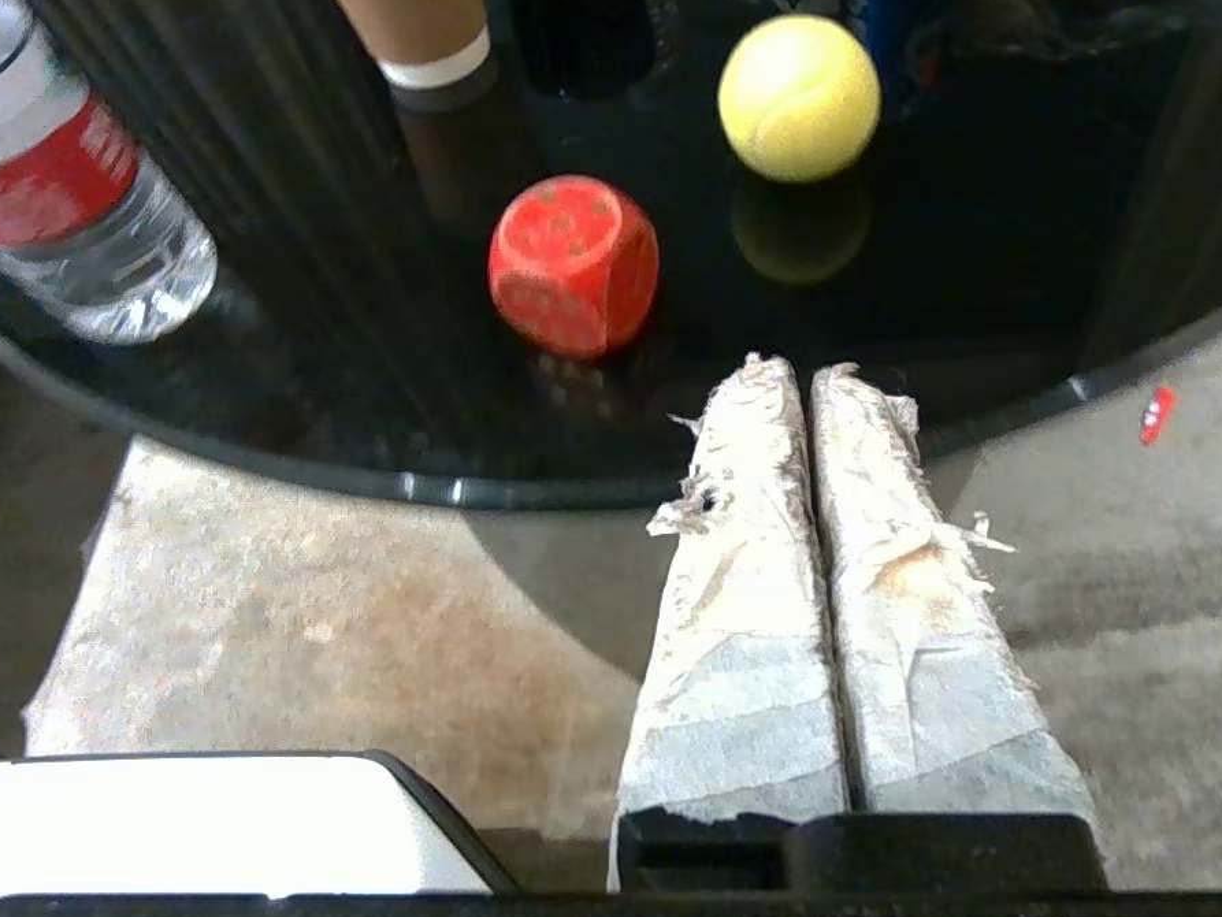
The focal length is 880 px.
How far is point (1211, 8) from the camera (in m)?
0.431
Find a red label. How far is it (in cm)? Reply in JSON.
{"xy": [23, 184], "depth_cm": 30.0}
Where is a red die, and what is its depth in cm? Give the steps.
Pixel: (574, 266)
Opposite edges: (533, 343), (616, 187)
Apparent span = √((616 - 533)² + (343 - 187)²) = 177 px
True span ≈ 6.6 cm
Distance from the camera = focal length × true span / apparent span = 880 × 6.6 / 177 = 32.8 cm
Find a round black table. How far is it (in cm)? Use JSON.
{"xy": [299, 430], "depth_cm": 34.2}
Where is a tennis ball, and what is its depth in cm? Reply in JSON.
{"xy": [799, 99], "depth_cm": 34.1}
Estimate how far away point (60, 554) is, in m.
0.822
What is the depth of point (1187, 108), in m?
0.398
